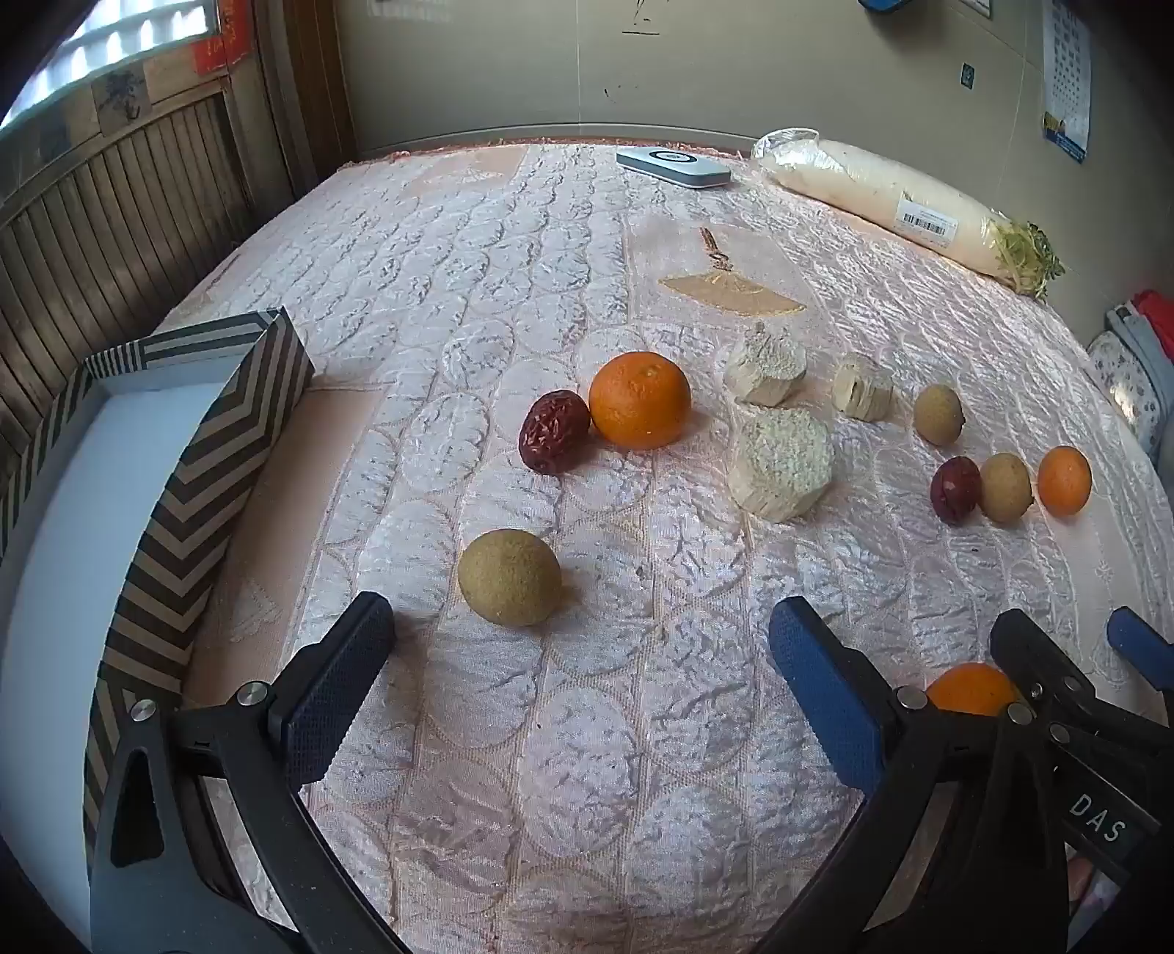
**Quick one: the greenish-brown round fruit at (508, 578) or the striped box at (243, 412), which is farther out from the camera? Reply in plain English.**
Of the striped box at (243, 412) and the greenish-brown round fruit at (508, 578), the one farther from the camera is the striped box.

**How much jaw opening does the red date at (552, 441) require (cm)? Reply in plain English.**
A gripper closing on the red date at (552, 441) needs an opening of about 1.9 cm.

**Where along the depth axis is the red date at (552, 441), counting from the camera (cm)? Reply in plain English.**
The red date at (552, 441) appears at a camera distance of 13.2 cm.

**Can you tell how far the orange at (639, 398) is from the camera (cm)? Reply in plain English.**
The camera sees the orange at (639, 398) at a depth of 13.0 cm.

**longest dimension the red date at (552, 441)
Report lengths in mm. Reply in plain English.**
The length of the red date at (552, 441) is about 27 mm.

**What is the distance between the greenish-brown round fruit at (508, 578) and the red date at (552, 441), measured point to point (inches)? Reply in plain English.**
Between the greenish-brown round fruit at (508, 578) and the red date at (552, 441), the distance is 1.8 in.

